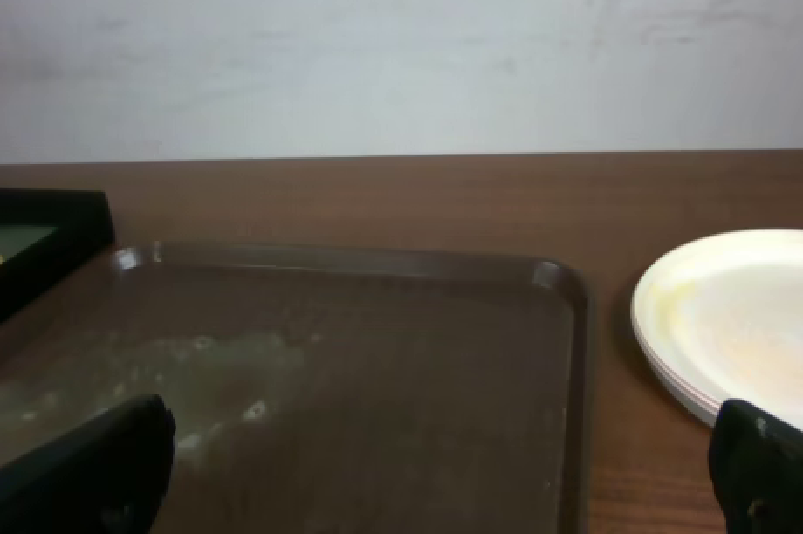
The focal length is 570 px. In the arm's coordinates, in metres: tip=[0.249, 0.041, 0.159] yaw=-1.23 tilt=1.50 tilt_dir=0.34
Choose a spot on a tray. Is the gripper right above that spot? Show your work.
Tray: pixel (367, 376)
Spot straight below the gripper: below the image
Error right in the image ≈ -0.063 m
Error up in the image ≈ 0.190 m
Image right, in the arm's axes = (cos(yaw), sin(yaw)) = (cos(-1.23), sin(-1.23)) = (0.334, -0.942)
Image up, in the arm's axes = (-sin(yaw), cos(yaw)) = (0.942, 0.334)
Move = error right × image right + error up × image up = -0.063 × (0.334, -0.942) + 0.190 × (0.942, 0.334) = (0.158, 0.123) m
Target = tip + move = (0.249, 0.041) + (0.158, 0.123) = (0.407, 0.164) m
Length of the move = √(0.158² + 0.123²) = 0.200 m
Lined up (within 0.02 m)? 0.200 ≥ 0.02, so no
